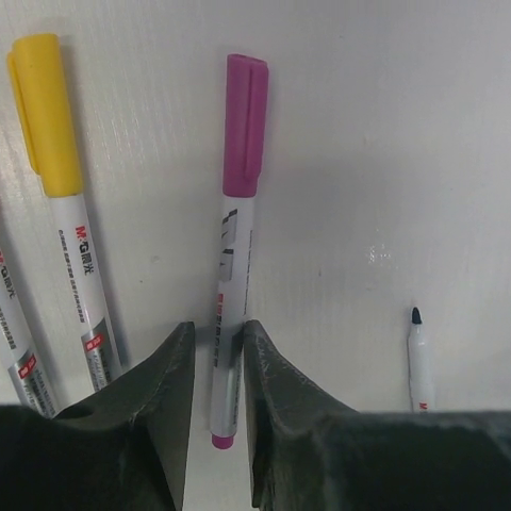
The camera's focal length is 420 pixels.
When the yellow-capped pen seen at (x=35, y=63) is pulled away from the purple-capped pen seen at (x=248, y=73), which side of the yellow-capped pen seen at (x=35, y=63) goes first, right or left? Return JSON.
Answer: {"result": "left"}
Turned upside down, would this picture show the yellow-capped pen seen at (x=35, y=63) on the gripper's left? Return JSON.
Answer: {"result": "no"}
